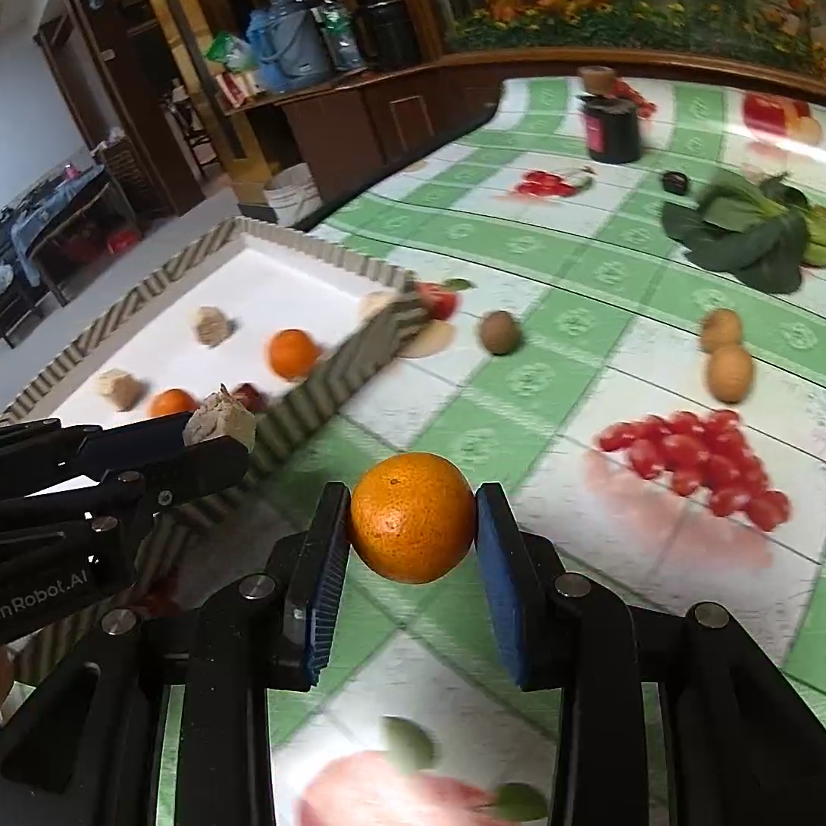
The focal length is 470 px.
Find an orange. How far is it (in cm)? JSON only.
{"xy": [410, 505], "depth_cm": 10.4}
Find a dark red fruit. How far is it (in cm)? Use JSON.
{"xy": [642, 455], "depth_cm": 18.3}
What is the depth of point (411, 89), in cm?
123.4
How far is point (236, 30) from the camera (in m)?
1.494
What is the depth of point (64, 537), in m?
0.086
